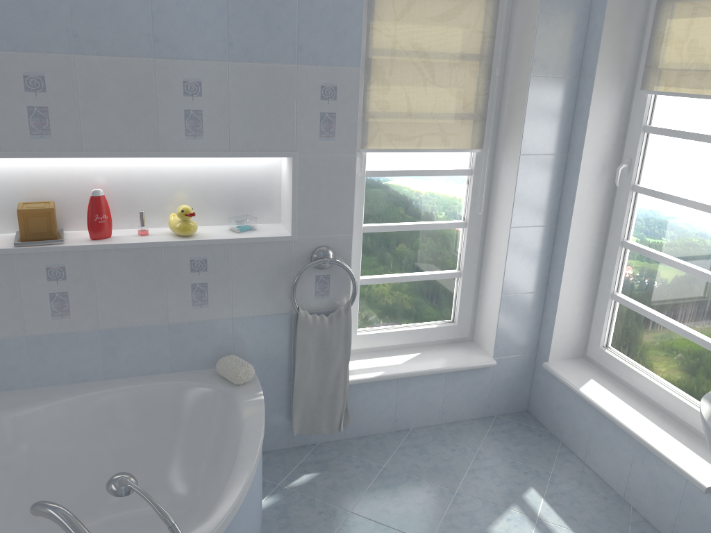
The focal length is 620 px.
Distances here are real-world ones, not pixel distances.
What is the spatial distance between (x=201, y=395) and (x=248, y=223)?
715 mm

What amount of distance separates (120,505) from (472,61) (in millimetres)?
2309

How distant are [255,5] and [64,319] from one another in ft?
4.43

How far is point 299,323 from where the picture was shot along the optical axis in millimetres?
2551

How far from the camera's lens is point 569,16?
8.46 ft

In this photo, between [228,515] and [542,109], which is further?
[542,109]

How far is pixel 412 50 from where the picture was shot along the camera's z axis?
2.58 metres

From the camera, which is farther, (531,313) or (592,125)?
(531,313)

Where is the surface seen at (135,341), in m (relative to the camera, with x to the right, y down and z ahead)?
(-0.87, 0.29, 2.42)

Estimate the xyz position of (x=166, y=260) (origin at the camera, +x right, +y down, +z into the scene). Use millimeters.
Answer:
(-725, -23, 2360)

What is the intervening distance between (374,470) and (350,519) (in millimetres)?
327

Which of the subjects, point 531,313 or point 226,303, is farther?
point 531,313

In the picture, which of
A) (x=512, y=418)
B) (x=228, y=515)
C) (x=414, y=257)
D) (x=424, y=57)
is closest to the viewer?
(x=228, y=515)

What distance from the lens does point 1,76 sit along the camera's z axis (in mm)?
1999

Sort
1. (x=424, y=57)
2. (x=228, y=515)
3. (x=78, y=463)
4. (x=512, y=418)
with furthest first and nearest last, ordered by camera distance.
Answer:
(x=512, y=418) → (x=424, y=57) → (x=78, y=463) → (x=228, y=515)

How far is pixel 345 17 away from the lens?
2288 mm

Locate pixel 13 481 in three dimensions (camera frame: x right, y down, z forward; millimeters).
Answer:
(-1187, 748, 2138)

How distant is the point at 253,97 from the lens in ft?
7.46

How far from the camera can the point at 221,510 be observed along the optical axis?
5.81 feet

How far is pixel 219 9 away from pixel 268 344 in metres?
1.32

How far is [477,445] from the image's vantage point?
2897 millimetres

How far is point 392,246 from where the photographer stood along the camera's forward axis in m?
2.89

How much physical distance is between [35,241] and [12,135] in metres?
0.38
